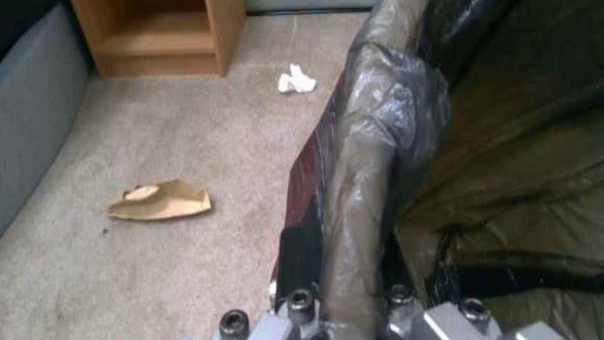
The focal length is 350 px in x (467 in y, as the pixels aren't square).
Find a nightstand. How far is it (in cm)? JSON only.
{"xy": [154, 12], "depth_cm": 106.9}
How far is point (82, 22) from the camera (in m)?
0.898
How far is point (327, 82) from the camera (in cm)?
92.1
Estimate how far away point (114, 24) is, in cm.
101.0
